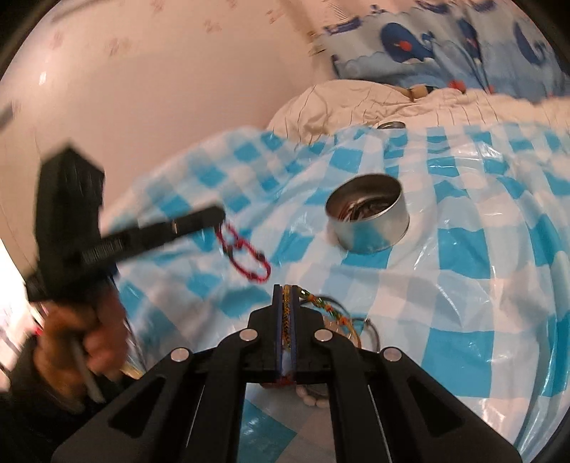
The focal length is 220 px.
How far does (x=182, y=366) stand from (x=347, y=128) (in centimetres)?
60.3

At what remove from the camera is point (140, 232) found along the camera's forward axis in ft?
0.364

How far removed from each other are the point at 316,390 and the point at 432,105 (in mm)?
904

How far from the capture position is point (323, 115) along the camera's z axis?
2.546 ft

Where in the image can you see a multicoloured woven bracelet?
(317, 303)

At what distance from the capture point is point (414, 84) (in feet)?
2.294

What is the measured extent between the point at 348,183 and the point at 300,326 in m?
0.243

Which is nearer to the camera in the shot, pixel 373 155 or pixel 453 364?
pixel 453 364

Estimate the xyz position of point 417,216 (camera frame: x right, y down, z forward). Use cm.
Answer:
(16.3, -2.8, 23.6)

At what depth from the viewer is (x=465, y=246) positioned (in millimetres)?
158

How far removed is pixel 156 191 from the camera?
39.7cm

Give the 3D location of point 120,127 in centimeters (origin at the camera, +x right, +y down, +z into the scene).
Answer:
(-59.9, -40.6, 55.1)

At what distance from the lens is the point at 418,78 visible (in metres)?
0.674

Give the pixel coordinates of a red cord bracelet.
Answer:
(244,251)

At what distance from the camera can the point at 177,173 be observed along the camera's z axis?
423 mm

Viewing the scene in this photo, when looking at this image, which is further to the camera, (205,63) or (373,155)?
(205,63)

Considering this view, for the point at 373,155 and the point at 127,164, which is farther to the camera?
the point at 127,164

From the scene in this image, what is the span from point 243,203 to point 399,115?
66.9cm

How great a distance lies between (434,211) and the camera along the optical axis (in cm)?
21.1
